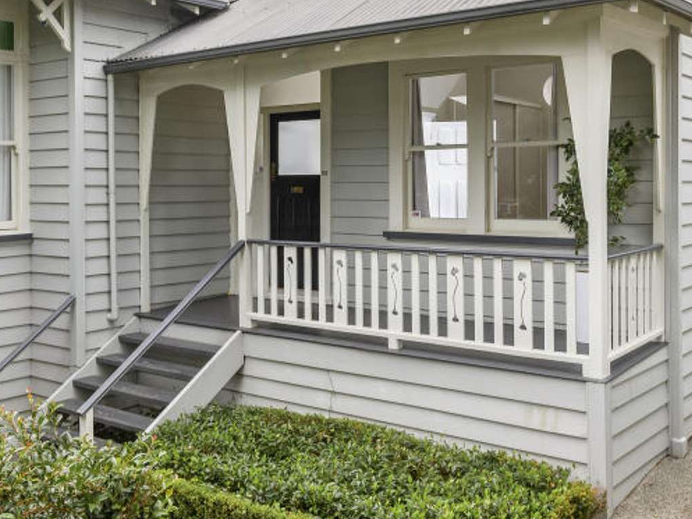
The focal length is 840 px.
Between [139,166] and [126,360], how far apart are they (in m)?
2.08

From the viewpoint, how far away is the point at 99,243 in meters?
7.83

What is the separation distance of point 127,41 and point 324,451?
453 centimetres

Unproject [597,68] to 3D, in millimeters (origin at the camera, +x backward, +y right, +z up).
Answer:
(-5719, 1658, 1278)

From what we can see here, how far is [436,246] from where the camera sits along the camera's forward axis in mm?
8026

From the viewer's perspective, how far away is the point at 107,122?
7.81m

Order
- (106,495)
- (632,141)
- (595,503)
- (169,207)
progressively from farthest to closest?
(169,207), (632,141), (595,503), (106,495)

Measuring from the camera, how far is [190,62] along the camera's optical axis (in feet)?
24.0

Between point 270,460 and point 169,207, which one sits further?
point 169,207

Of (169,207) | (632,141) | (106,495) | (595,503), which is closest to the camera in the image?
(106,495)

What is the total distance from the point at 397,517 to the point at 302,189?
475 centimetres

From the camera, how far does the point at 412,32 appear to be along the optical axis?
630 centimetres

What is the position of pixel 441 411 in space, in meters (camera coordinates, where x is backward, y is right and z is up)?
(-6.48, 0.71, -1.14)

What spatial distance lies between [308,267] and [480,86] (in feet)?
7.76

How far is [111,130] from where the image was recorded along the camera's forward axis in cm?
779

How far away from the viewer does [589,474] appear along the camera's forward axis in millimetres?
5921

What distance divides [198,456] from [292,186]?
3968 mm

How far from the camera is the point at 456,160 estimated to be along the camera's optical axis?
316 inches

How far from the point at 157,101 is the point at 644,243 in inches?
183

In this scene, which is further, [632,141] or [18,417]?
[632,141]

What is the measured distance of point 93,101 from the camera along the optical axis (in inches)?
303

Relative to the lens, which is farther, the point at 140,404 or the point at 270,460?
the point at 140,404

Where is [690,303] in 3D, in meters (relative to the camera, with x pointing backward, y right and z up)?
(-7.24, 2.80, -0.35)
